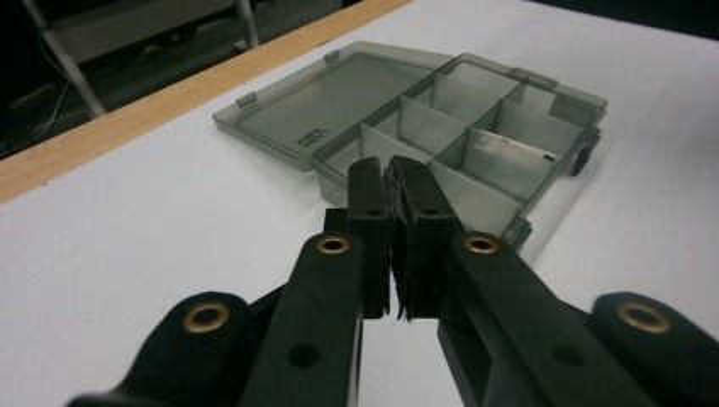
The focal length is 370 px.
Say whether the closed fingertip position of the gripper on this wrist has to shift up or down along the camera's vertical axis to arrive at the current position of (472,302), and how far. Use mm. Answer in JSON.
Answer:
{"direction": "down", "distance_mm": 22}

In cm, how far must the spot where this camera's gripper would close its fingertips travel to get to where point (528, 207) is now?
14.5

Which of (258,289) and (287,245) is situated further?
(287,245)

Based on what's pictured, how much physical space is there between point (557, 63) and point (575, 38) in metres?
0.08

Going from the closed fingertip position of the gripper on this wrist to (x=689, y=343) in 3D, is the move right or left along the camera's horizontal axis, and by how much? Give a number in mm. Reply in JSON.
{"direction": "right", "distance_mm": 44}

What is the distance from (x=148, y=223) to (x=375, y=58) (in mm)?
294

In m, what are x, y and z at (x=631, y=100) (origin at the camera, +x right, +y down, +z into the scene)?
(0.267, -0.101, 0.358)

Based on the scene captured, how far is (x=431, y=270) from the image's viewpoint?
84mm

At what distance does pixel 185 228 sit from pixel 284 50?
31.7cm

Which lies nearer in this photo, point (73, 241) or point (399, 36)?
point (73, 241)

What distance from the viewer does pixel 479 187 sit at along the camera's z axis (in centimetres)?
22.7

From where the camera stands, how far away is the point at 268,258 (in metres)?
0.24

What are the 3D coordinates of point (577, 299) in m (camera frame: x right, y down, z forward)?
(0.130, 0.057, 0.219)

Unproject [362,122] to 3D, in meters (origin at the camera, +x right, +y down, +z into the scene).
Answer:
(0.002, -0.059, 0.271)

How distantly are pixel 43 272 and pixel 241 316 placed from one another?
0.26 meters

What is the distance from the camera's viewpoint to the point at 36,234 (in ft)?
0.86

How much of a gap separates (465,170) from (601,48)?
296 millimetres

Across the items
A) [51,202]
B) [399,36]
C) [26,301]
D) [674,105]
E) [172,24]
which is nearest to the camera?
[26,301]

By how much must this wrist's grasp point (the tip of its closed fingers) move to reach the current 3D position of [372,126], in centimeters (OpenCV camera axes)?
(0.5, -5.5, 17.6)

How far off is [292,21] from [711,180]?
2273 mm

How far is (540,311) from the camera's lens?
58 mm

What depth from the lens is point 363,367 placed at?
19.7 cm

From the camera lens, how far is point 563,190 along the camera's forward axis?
0.28 metres

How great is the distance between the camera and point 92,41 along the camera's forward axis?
134.1cm

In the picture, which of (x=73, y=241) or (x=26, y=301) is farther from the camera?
(x=73, y=241)

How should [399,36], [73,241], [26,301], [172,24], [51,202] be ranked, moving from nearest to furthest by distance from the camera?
[26,301] → [73,241] → [51,202] → [399,36] → [172,24]

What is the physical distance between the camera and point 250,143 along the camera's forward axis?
31.5 cm
